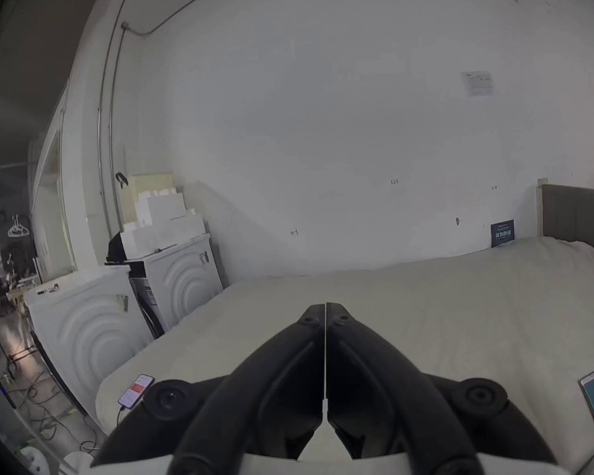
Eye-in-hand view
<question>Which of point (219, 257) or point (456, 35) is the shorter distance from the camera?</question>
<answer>That's point (456, 35).</answer>
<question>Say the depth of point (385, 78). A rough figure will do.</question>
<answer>Somewhere near 39 inches.</answer>
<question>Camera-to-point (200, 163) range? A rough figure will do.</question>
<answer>Roughly 60 inches.</answer>
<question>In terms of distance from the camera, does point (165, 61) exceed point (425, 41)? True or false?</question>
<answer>True</answer>
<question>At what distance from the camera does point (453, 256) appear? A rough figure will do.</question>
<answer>Roughly 43 inches.</answer>
